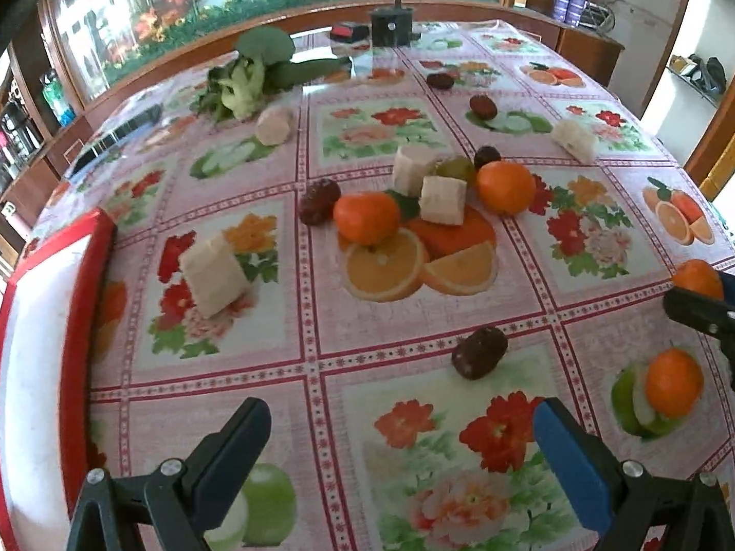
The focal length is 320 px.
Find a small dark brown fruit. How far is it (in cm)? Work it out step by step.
Position in the image: (478, 354)
Endpoints: (468, 336), (493, 369)
Span in pixels = √((493 - 468)² + (369 - 336)²) = 41 px
Real span ≈ 1.8 cm
Depth = focal length · real span / span in pixels = 320 · 1.8 / 41 = 14.0 cm
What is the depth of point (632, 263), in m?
0.169
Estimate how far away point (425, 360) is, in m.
0.142
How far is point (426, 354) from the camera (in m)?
0.143
